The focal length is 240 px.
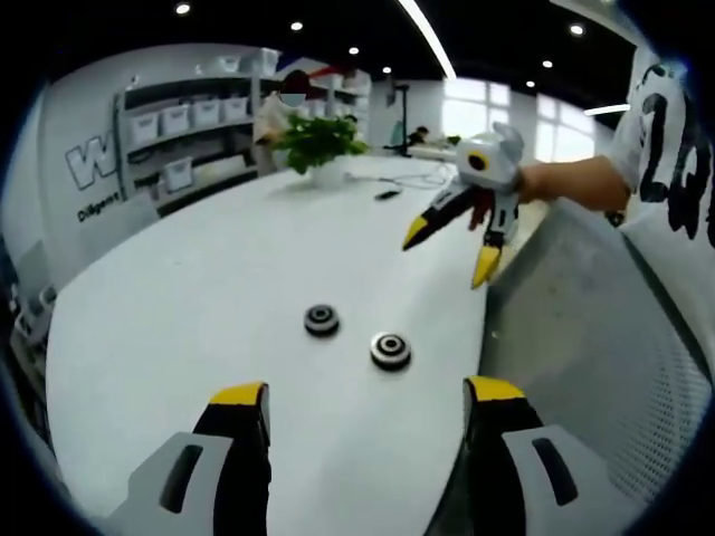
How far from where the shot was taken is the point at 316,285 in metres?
0.358

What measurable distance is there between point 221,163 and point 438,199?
2.571m

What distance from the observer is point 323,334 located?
0.891ft

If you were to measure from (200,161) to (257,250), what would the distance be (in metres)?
2.465

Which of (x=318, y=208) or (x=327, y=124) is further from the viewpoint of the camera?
(x=327, y=124)

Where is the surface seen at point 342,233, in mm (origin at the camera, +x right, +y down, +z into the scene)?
(-44, -88, 511)

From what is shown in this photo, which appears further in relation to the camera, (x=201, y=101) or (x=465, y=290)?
(x=201, y=101)

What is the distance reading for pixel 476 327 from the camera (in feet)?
0.913

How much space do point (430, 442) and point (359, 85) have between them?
4602 millimetres

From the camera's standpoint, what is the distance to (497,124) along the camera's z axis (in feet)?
0.687

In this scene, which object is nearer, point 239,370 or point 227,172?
point 239,370

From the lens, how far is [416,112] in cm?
372.1

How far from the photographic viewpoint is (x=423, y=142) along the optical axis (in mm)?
3639

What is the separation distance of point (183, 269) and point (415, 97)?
4.884 m

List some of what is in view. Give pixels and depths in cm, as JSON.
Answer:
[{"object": "green plant", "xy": [315, 139], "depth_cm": 74.2}]

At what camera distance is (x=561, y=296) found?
19.6cm

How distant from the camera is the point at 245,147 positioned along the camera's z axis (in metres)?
2.318

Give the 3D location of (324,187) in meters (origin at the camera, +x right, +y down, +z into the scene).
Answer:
(-0.148, -0.340, 0.874)
